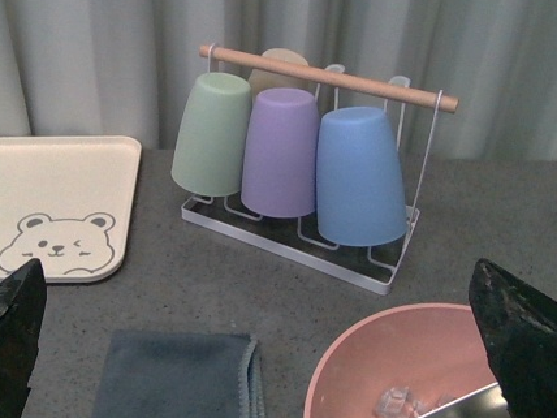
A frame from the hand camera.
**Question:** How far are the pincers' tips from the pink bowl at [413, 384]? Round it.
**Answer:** 31 centimetres from the fingertips.

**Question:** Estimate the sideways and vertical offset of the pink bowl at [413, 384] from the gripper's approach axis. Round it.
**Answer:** It's 13 centimetres to the right and 24 centimetres down.

